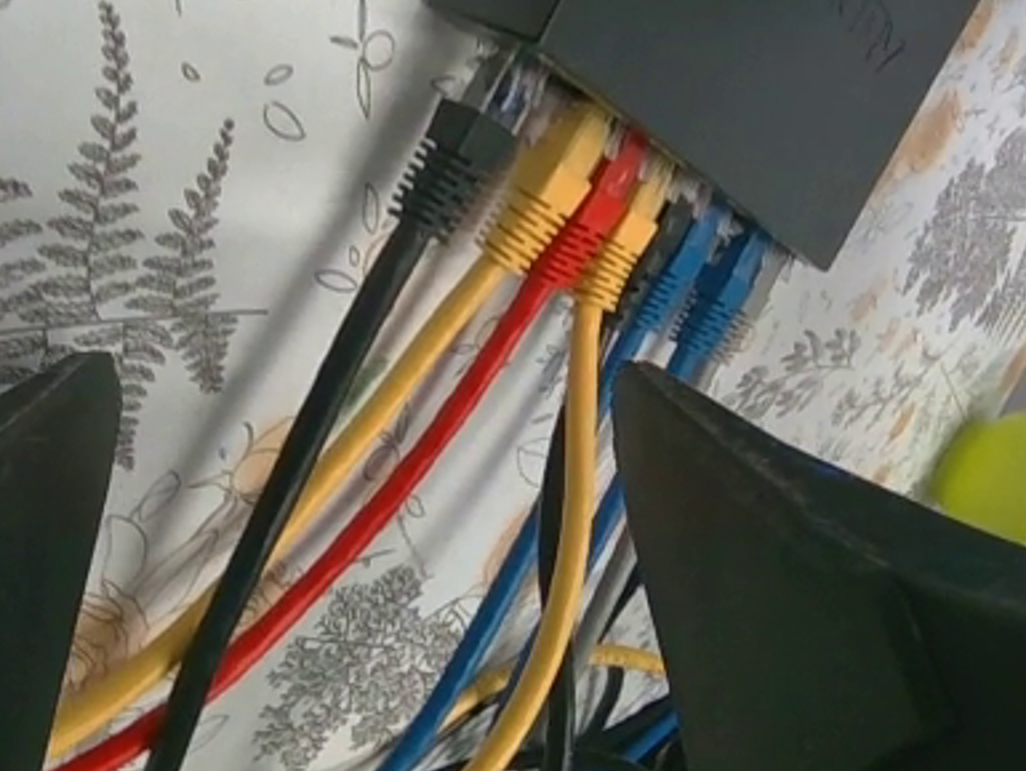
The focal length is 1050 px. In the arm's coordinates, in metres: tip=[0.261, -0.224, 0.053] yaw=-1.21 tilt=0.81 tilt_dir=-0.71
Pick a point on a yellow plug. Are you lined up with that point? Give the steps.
Yellow plug: pixel (555, 172)
Going straight down, the gripper lands at: (220, 287)
Gap right in the image ≈ 0.063 m
Gap up in the image ≈ 0.007 m
Image right, in the arm's axes = (cos(yaw), sin(yaw)) = (cos(-1.21), sin(-1.21)) = (0.353, -0.936)
Image up, in the arm's axes = (-sin(yaw), cos(yaw)) = (0.936, 0.353)
Move = gap right · image right + gap up · image up = 0.063 · (0.353, -0.936) + 0.007 · (0.936, 0.353) = (0.029, -0.056) m
New position = tip + move = (0.261, -0.224) + (0.029, -0.056) = (0.290, -0.280) m
Length of the move = √(0.029² + (-0.056)²) = 0.063 m
Lined up (within 0.02 m)? 0.063 ≥ 0.02, so no
